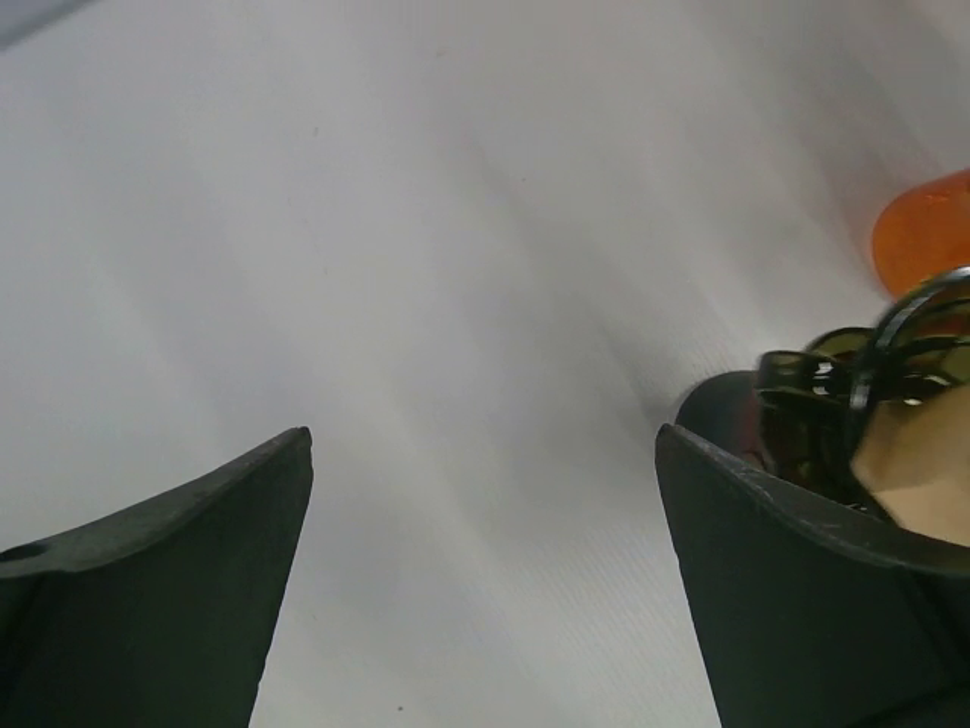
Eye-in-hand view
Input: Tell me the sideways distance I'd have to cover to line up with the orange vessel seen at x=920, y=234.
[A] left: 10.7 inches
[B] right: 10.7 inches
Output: B
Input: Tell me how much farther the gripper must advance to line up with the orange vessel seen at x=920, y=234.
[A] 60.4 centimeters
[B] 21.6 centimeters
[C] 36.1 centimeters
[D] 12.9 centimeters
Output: B
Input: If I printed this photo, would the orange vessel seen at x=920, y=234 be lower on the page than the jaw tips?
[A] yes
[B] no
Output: B
